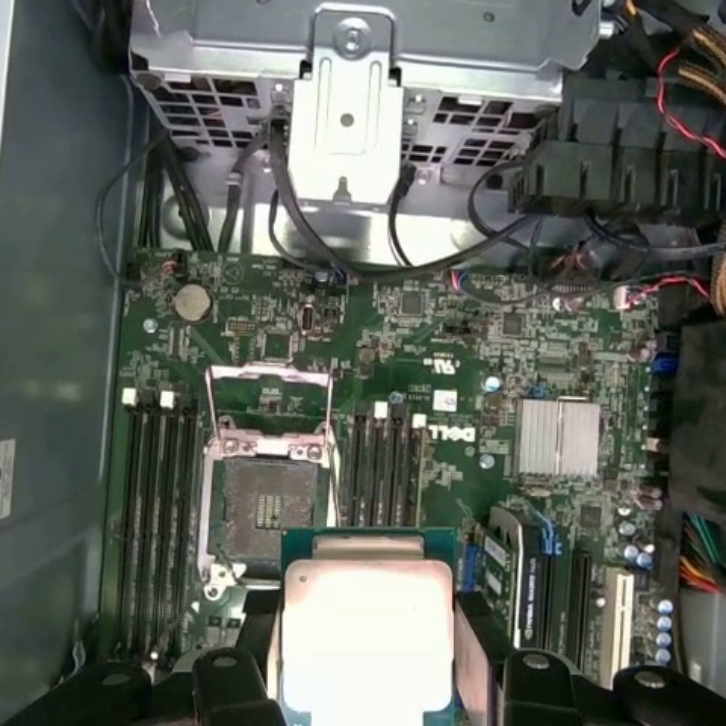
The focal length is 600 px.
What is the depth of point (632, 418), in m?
0.341
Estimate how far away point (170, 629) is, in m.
0.331
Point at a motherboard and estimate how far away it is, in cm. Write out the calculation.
Pixel: (291, 397)
Endpoints: (113, 454), (649, 480)
Apparent size = sqrt((649 - 113)**2 + (480 - 454)**2) = 537 px
True size ~ 30.3 cm
Distance from the camera = focal length * true size / apparent size = 600 * 30.3 / 537 = 33.9 cm
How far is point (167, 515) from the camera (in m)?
0.333
